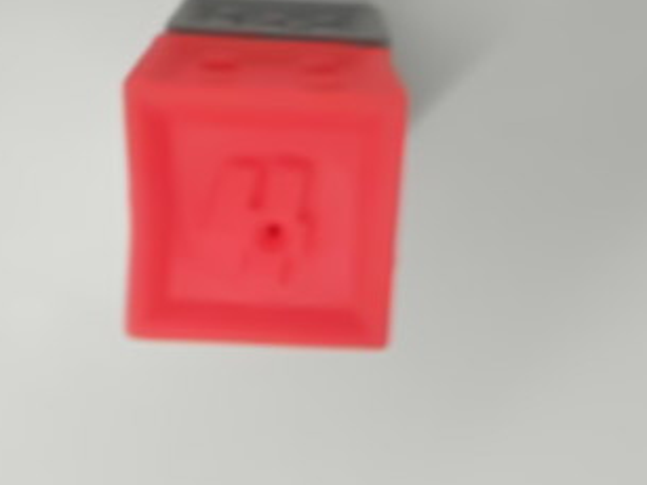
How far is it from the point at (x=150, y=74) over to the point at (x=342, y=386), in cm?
Around 15.8 cm
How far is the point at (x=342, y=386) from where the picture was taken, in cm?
Around 33.6 cm
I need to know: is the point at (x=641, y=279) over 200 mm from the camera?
Yep
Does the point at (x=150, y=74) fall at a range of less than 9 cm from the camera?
Nope
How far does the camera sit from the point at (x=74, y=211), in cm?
Around 31.4 cm
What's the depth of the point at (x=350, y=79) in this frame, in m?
Around 0.211 m
